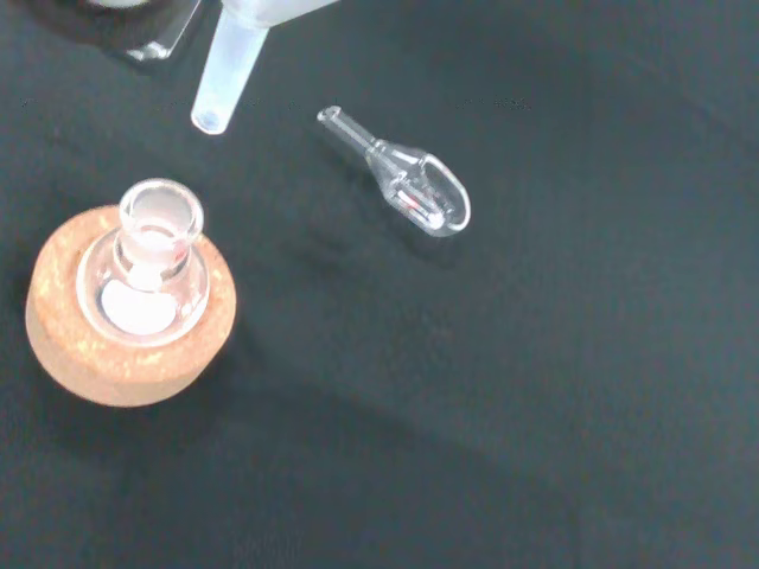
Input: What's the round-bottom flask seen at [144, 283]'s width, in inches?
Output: 1.8
